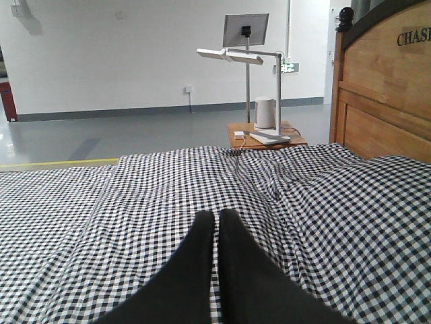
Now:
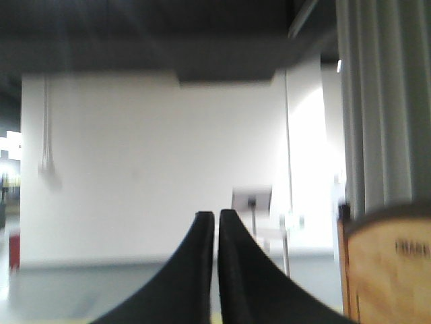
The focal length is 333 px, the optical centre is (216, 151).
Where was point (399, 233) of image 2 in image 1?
[404, 23]
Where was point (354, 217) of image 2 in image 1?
[356, 22]
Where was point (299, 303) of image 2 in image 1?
on the gripper
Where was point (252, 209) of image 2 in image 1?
[246, 38]
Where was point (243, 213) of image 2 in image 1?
[235, 47]
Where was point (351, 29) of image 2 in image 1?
out of view
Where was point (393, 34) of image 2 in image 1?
out of view
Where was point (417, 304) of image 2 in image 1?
[410, 93]
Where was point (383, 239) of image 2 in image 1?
[385, 36]
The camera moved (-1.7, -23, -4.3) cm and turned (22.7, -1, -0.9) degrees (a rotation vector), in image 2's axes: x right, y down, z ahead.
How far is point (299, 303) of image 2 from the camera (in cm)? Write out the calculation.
In image 1: it moves with the camera, so can't triangulate
Depth by eye ≈ 6.5 cm
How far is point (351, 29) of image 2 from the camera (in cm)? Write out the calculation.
In image 1: out of view, so can't triangulate
Depth by eye ≈ 159.3 cm
